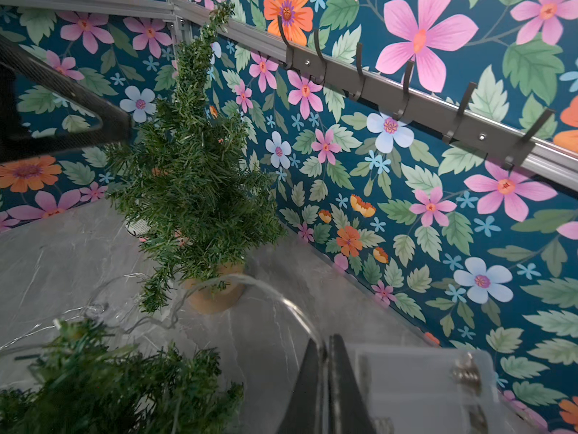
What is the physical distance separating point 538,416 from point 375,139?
550 millimetres

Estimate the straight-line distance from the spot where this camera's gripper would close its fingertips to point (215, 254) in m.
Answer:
0.277

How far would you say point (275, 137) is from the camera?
603 mm

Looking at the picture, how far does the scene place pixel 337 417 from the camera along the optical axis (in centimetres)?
5.9

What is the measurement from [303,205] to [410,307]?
13.13 inches

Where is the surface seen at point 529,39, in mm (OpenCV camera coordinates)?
(266, -184, 233)

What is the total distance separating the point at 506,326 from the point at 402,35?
1.541 ft

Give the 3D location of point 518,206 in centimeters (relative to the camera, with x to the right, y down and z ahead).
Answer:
(32.4, -1.3, 30.4)

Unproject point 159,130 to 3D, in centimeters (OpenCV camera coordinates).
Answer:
(-15.8, -10.0, 32.0)

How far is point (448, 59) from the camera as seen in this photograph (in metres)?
0.296

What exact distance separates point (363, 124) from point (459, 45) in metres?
0.174

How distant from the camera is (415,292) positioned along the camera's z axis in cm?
48.7

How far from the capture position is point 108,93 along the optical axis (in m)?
0.647

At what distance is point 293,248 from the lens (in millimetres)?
653

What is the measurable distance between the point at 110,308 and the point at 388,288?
0.556 m

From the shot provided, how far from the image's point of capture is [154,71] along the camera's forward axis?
0.686m

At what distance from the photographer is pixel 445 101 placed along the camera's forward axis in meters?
0.303

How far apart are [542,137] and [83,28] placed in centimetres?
84.5

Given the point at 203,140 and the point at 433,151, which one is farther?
the point at 433,151

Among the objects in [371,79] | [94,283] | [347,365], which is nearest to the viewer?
[347,365]

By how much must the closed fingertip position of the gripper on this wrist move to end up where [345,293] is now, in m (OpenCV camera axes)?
(0.126, 0.120, 0.473)

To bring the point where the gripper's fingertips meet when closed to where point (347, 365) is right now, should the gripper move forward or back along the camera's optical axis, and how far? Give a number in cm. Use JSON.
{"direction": "back", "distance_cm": 2.1}

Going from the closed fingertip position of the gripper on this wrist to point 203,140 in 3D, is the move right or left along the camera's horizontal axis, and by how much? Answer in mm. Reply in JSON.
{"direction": "left", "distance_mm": 111}

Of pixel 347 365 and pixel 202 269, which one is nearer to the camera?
pixel 347 365

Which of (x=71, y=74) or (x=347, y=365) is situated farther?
(x=71, y=74)

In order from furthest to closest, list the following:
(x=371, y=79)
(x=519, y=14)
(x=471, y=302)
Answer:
(x=471, y=302), (x=371, y=79), (x=519, y=14)

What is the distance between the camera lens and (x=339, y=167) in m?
0.504
